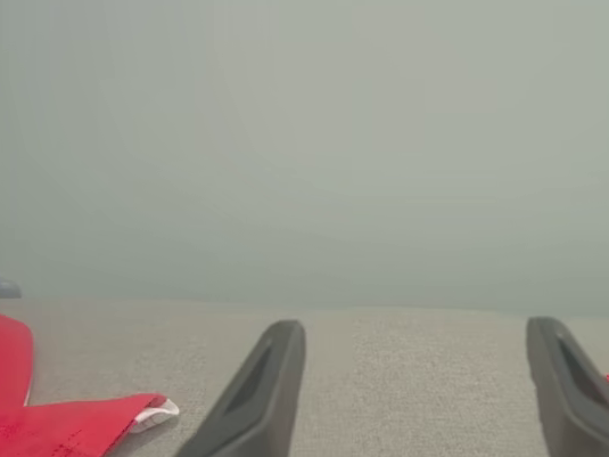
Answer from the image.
Tell me which of the surface at (9, 27) and the surface at (326, 332) sits nearer to the lens. Format: JSON
Answer: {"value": "surface at (326, 332)"}
Checking: how far is the surface at (151, 313) from my camera right now in centimetres? Format: JSON
Answer: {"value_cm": 45.3}
What depth does the camera see the surface at (422, 188) at in centimetres? Format: JSON
Answer: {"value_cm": 72.2}
Is the gap between the camera and the surface at (569, 107) smaller than 50 cm? Format: JSON
Answer: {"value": false}
